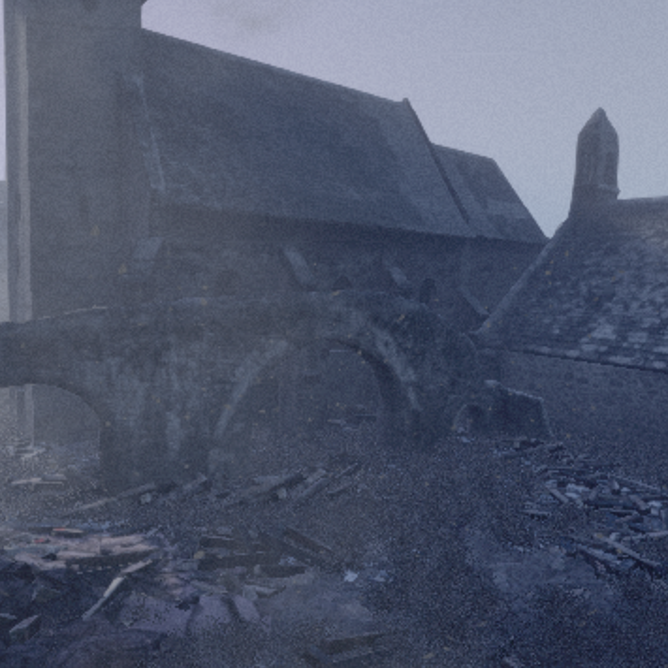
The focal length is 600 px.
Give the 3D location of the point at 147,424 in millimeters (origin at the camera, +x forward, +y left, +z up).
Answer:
(13907, 4001, -1981)

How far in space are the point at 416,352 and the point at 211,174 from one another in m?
8.33

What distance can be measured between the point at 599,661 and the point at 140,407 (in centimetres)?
1019

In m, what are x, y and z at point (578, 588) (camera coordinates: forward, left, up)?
(10.16, -4.32, -4.44)

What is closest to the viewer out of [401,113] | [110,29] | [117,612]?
[117,612]

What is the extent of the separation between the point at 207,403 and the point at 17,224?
9449 mm

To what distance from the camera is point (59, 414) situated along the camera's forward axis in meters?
18.8

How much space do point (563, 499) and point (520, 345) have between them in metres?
9.04

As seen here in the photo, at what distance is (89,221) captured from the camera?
18903 millimetres

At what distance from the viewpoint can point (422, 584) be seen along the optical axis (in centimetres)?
978

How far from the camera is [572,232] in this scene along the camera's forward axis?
25.4 meters

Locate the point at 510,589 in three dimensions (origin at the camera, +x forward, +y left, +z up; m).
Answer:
(10.23, -3.12, -4.45)

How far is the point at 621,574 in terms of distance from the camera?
10107 millimetres

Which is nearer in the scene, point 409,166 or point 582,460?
point 582,460

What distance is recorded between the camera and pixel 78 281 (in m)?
18.8

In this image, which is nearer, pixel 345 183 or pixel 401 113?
pixel 345 183

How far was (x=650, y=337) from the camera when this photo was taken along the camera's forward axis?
18.8 metres

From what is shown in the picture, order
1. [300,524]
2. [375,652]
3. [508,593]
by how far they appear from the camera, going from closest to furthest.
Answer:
[375,652]
[508,593]
[300,524]

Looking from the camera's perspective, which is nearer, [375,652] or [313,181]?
[375,652]

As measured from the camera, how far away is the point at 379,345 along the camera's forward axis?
16.9 metres

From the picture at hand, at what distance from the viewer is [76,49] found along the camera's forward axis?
18347 mm

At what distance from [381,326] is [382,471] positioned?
398 cm

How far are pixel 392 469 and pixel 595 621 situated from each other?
712 centimetres
